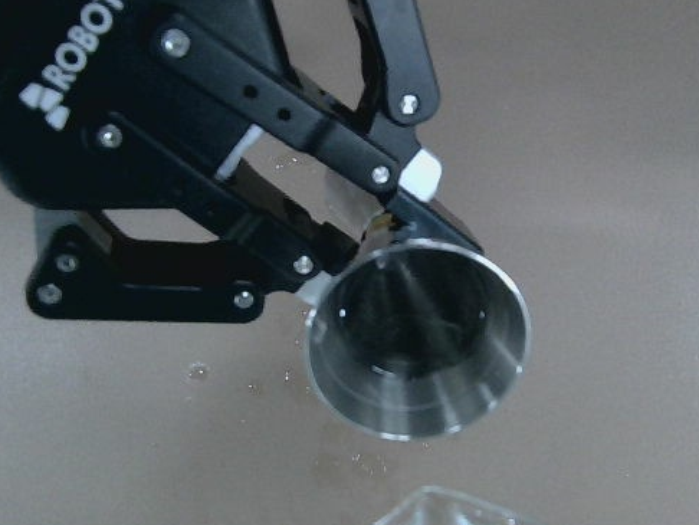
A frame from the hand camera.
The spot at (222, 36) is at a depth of 15.3 cm.
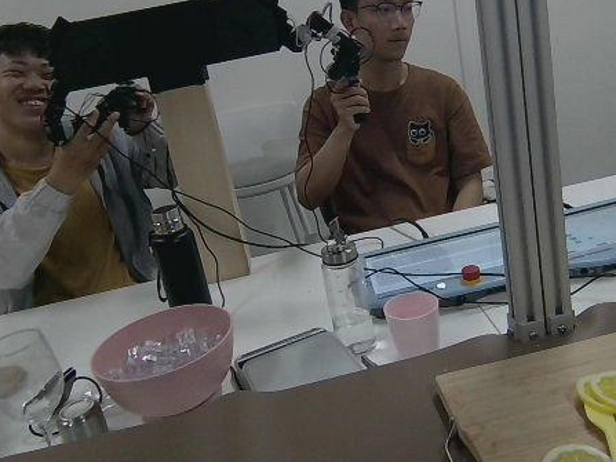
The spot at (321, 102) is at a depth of 167.1 cm.
